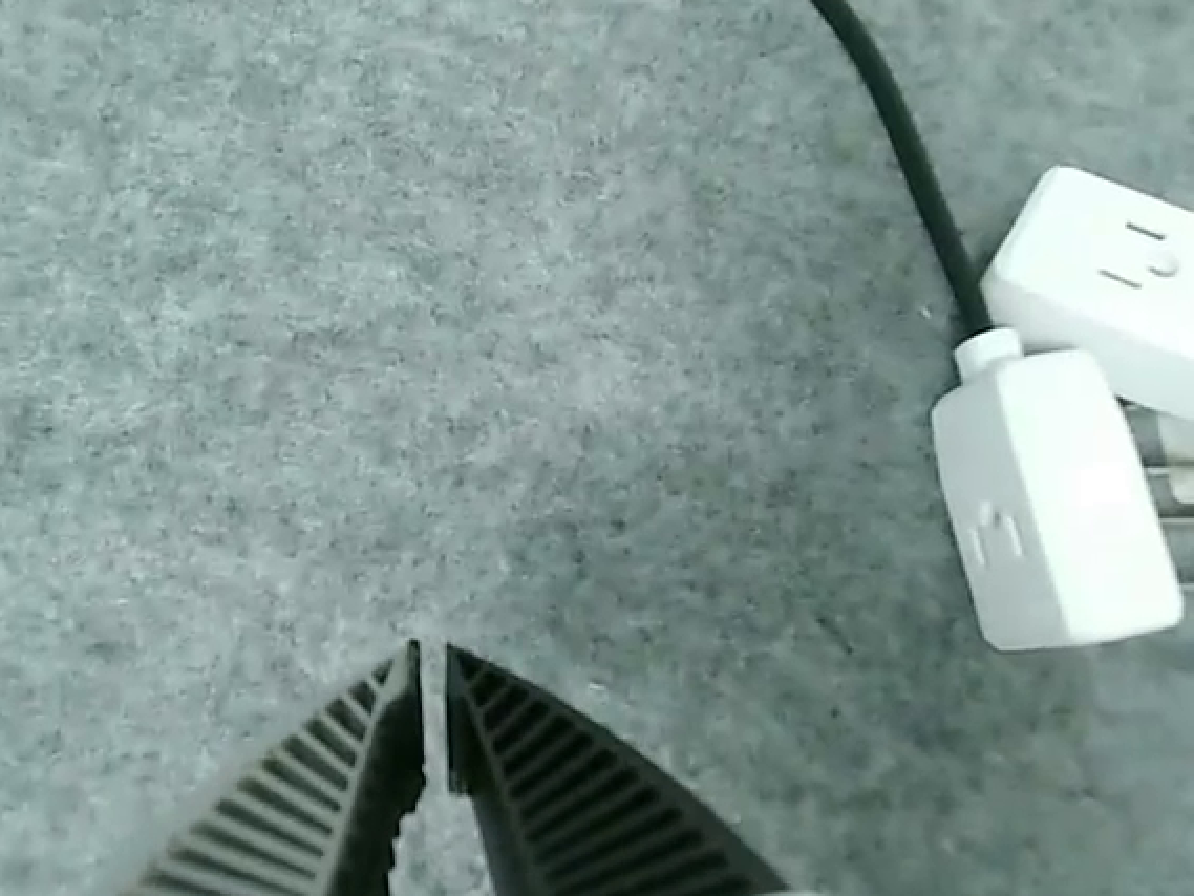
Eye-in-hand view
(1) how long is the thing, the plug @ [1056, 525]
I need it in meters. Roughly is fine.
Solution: 0.06 meters.
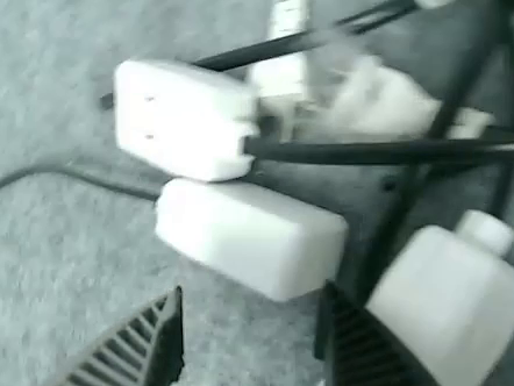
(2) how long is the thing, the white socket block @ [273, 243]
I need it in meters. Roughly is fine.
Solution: 0.06 meters.
